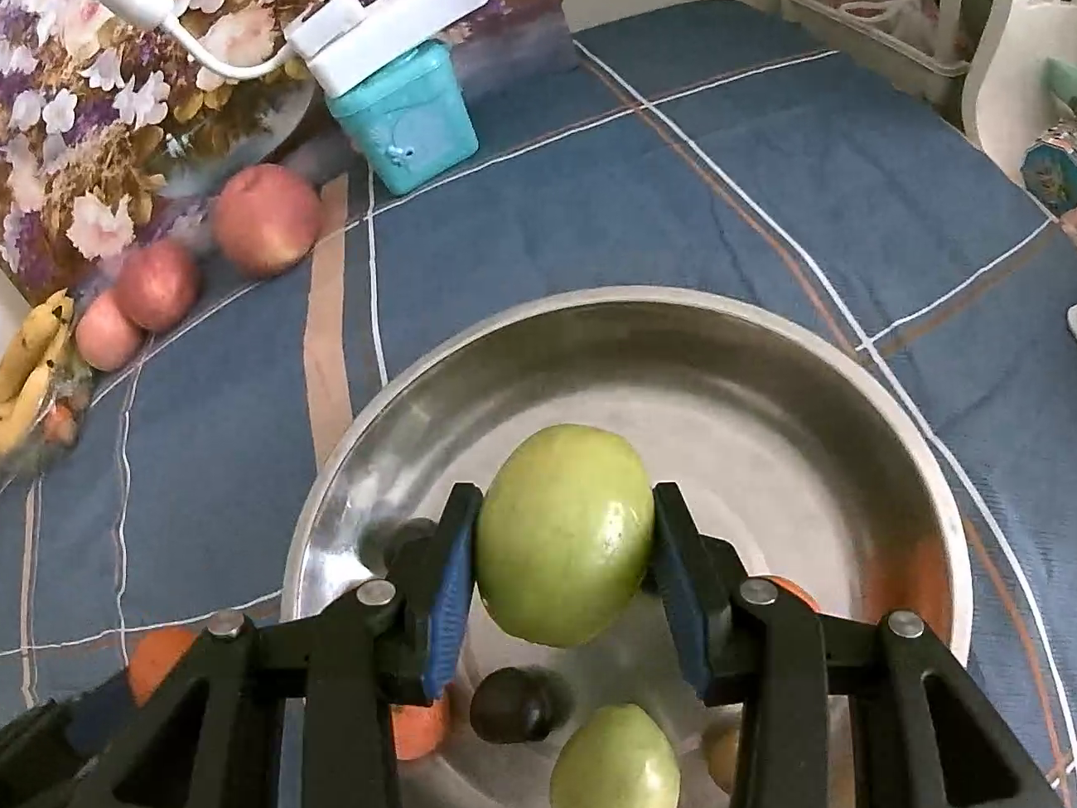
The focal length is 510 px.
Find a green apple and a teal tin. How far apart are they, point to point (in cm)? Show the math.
Green apple: pixel (564, 528), depth ≈ 9.7 cm
Teal tin: pixel (403, 116), depth ≈ 28.1 cm
Offset in the image plane ≈ 21.3 cm
Depth offset = 28.1 - 9.7 = 18.4 cm
Total distance = √(offset in the image plane² + depth offset²) = √(21.3² + 18.4²) = 28.1 cm
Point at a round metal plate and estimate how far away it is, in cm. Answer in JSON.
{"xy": [794, 461], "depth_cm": 17.1}
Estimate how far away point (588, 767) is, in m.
0.111
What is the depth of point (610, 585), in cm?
9.7
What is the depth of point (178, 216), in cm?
33.6
